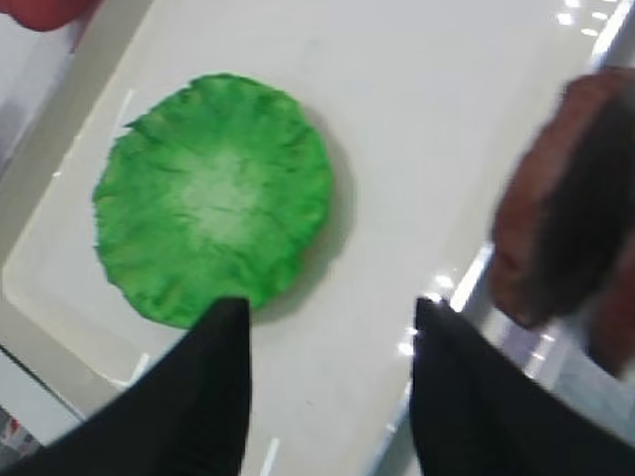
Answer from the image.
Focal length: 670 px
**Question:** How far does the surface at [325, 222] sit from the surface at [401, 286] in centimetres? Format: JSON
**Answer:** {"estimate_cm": 4.7}

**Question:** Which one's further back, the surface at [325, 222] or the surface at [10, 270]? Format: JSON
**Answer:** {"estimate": "surface at [10, 270]"}

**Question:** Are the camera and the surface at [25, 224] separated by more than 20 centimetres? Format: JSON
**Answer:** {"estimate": true}

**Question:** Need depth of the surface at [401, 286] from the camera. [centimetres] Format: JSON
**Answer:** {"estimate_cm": 28.7}

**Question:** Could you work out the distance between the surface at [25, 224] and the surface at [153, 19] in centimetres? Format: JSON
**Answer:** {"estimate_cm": 13.6}

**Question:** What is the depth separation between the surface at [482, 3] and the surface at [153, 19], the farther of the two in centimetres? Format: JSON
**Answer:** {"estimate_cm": 8.2}

